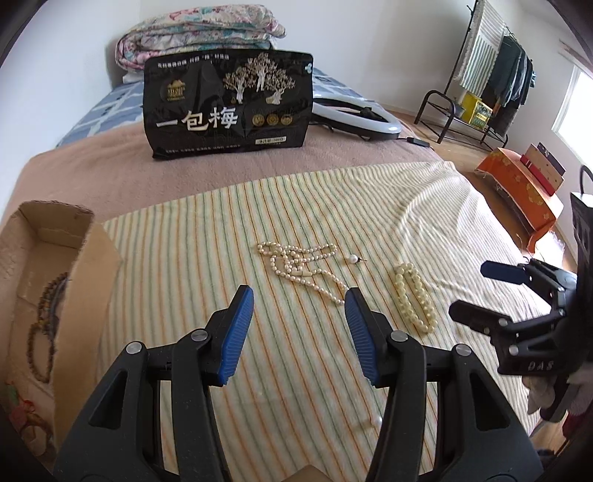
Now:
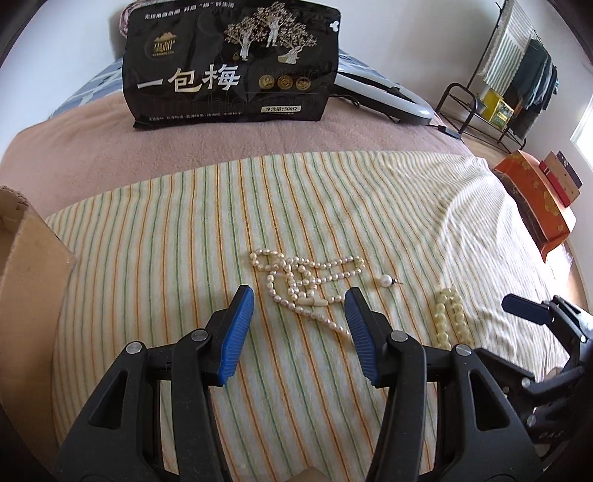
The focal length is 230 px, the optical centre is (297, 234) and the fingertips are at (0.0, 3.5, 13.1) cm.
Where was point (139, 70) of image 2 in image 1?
[157, 111]
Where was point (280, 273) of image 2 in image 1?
[278, 257]
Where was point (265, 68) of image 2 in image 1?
[256, 109]
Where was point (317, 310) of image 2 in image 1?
[305, 278]
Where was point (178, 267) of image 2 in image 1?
[208, 258]
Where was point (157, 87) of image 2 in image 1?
[173, 126]
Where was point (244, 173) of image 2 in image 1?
[248, 192]
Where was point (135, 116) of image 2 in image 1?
[153, 149]
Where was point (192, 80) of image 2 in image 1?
[200, 121]
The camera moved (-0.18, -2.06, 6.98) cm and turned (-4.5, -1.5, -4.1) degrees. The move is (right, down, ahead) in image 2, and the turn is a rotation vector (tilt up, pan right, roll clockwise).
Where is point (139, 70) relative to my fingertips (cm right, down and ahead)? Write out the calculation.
Same point in image 1: (157, 111)
Lens distortion: too large to triangulate
Depth by eye ≈ 14.5 cm
Right of the camera ≈ -16.1 cm
Down from the camera ≈ -16.8 cm
Offset = (right, down, depth) − fingertips = (-16.1, -16.8, 14.5) − (0.0, 3.5, 13.1) = (-16.1, -20.3, 1.4) cm
If I closed now, would that point be between the fingertips? no
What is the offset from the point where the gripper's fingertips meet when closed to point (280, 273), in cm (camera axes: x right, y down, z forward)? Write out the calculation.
Same point in image 1: (278, 257)
Lens distortion: small
Without the rotation = (278, 257) rotated by (4.5, 1.5, 4.1) degrees = (283, 238)
Disparity in y = 238 − 273 = -35 px
Pixels from centre = 238 − 234 = 4 px
Depth = (focal length × move down − pixels from centre × move ahead) ÷ disparity = (230 × (-2.06) − 4 × 6.98) ÷ (-35) = (-473.8 − 27.92) ÷ (-35) = -501.72 ÷ (-35) = 14.3 cm
Right of the camera = (x − centre x) × depth ÷ focal length = (280 − 297) × 14.3 ÷ 230 = -1.1 cm
Down from the camera = (y − centre y) × depth ÷ focal length = (273 − 234) × 14.3 ÷ 230 = 2.4 cm
Offset = (right, down, depth) − fingertips = (-1.1, 2.4, 14.3) − (0.0, 3.5, 13.1) = (-1.1, -1.1, 1.2) cm
If I closed now, would that point be between the fingertips? maybe
